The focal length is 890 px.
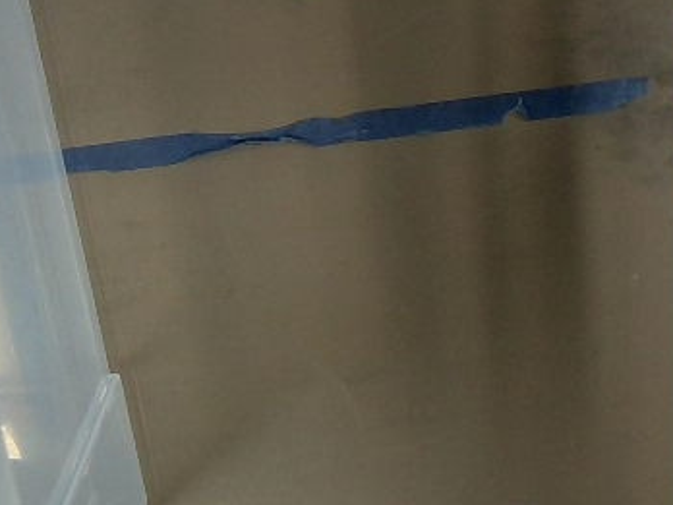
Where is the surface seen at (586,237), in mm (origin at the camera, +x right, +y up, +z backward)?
(86, 5, -306)

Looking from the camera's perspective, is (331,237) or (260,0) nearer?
(260,0)

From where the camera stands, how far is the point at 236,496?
343mm

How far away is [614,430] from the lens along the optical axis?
33.1cm

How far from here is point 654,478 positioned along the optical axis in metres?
0.338

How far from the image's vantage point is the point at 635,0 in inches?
10.95

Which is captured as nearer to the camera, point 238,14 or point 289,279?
point 238,14

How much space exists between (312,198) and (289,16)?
0.061 m

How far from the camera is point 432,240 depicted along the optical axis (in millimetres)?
307

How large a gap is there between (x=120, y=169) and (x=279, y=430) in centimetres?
11.2

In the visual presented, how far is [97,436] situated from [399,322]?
4.70 inches

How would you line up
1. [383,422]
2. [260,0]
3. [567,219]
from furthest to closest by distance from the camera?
[383,422], [567,219], [260,0]

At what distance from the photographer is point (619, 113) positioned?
291mm

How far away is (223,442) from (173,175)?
0.104 metres

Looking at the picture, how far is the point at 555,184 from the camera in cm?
29.9

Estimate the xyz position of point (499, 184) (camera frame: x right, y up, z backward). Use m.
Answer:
(0.055, 0.023, -0.300)

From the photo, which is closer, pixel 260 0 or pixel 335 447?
pixel 260 0

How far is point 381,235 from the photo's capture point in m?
0.306

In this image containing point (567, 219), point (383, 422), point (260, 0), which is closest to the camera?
point (260, 0)

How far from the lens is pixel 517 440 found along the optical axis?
1.094ft

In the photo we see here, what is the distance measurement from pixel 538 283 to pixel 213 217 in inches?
4.51

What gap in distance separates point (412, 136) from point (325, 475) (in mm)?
133

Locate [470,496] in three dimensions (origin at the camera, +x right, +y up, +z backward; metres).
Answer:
(0.051, -0.092, -0.342)
